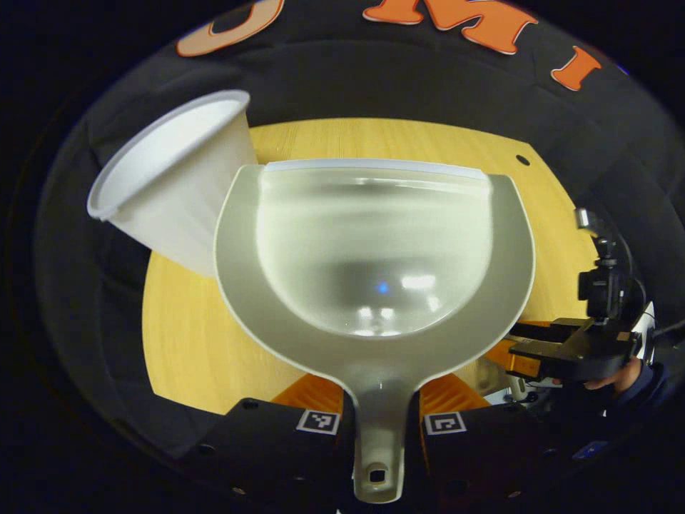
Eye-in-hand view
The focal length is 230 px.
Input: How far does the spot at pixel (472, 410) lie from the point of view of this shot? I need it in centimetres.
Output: I'd estimate 5.7 cm.
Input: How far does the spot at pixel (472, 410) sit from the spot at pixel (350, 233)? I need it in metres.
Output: Roughly 0.142 m.
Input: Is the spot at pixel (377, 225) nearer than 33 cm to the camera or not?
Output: Yep.
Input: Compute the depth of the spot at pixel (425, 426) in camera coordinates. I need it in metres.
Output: About 0.056 m from the camera.
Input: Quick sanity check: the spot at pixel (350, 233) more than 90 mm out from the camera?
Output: Yep.
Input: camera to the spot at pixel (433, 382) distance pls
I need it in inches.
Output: 3.6 in or so.
